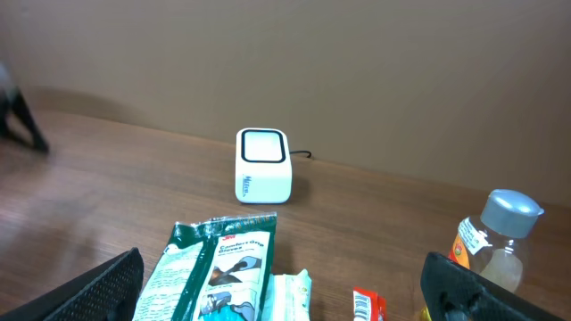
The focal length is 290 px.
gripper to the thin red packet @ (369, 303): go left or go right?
Easy: right.
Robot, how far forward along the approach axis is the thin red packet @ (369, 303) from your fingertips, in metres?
Approximately 0.110 metres.
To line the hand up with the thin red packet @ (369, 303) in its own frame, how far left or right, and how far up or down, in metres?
Shift 0.078 metres right and 0.154 metres down.
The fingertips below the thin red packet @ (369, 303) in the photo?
No.
